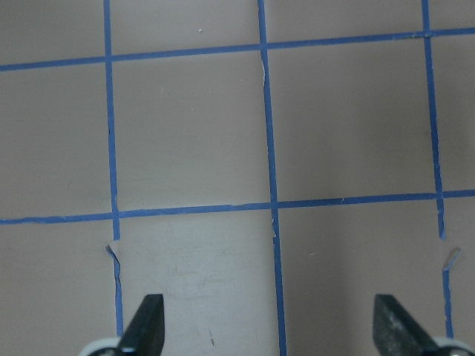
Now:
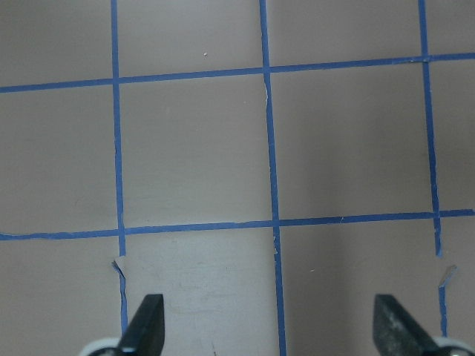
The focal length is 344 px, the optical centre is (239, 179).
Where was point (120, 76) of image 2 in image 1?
[113, 53]
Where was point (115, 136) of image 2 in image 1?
[108, 117]
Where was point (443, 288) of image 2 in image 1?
[447, 271]
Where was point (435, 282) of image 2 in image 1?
[438, 265]
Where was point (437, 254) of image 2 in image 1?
[440, 236]
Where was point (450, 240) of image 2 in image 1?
[453, 222]
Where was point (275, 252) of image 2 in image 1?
[274, 235]
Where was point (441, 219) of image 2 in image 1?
[445, 200]
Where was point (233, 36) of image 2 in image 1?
[229, 13]
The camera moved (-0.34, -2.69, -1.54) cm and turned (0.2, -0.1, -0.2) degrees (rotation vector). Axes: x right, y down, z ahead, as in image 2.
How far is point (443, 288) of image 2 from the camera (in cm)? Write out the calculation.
Same point in image 1: (447, 271)
Lens distortion: small
With the camera's turn undone = (447, 271) rotated by (-0.2, 0.1, 0.2) degrees = (448, 273)
Disparity in y = 273 - 288 = -15 px
Pixels from centre = 273 - 179 = 94 px
Depth = (focal length * move down - pixels from centre * move ahead) / disparity = (344 * (-2.69) - 94 * (-1.54)) / (-15) = (-925.36 - (-144.76)) / (-15) = -780.6 / (-15) = 52.0 cm
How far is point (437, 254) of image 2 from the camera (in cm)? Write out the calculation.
Same point in image 1: (440, 236)
Lens distortion: small
With the camera's turn undone = (440, 236) rotated by (-0.2, 0.1, 0.2) degrees = (441, 238)
Disparity in y = 238 - 254 = -16 px
Pixels from centre = 238 - 179 = 59 px
Depth = (focal length * move down - pixels from centre * move ahead) / disparity = (344 * (-2.69) - 59 * (-1.54)) / (-16) = (-925.36 - (-90.86)) / (-16) = -834.5 / (-16) = 52.2 cm
